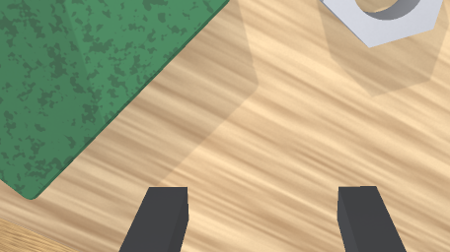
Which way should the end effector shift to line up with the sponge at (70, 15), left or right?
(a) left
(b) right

(a)

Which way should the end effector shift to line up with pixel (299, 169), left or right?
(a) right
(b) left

(a)

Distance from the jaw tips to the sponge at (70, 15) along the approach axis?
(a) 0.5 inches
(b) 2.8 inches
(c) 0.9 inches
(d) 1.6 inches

(c)

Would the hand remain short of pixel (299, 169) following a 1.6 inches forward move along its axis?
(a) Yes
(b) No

(a)

